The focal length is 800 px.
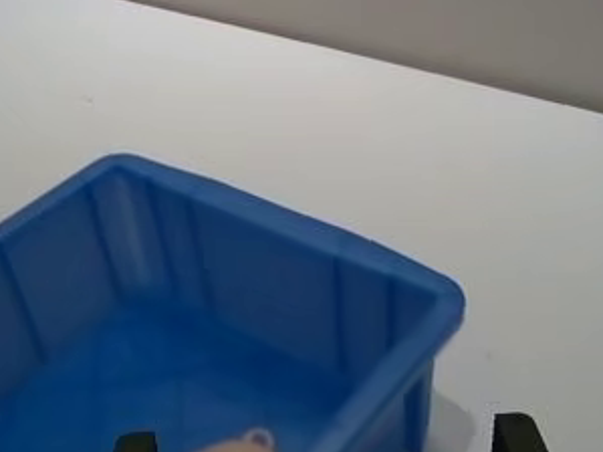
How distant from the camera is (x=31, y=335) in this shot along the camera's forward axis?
0.336m

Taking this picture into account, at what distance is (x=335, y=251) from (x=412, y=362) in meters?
0.060

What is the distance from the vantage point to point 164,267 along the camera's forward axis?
0.365 meters

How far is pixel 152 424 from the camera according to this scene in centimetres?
31.8

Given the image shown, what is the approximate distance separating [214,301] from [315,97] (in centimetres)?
20.8

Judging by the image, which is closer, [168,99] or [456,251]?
[456,251]

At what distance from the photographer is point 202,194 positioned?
1.064 ft

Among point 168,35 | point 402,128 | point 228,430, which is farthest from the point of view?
point 168,35

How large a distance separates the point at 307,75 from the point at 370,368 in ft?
0.922

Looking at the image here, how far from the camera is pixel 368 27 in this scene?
0.555 m

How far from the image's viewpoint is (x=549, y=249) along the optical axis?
0.387 meters

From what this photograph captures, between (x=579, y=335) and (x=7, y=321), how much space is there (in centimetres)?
24.1

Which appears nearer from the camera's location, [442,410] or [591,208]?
[442,410]

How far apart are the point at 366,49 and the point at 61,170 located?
229mm

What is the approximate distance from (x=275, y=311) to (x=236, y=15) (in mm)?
352

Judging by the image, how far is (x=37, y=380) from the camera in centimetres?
33.9

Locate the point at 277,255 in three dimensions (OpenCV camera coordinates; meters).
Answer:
(-0.009, 0.012, 0.311)

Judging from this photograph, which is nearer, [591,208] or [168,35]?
[591,208]

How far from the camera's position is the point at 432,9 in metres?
0.516

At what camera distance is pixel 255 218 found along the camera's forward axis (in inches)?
12.21

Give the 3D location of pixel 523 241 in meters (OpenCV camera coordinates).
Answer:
(0.109, 0.008, 0.392)

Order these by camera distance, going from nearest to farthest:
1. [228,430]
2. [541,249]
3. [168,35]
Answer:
[228,430], [541,249], [168,35]

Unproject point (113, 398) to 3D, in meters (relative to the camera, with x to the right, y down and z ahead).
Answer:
(-0.078, 0.072, 0.329)
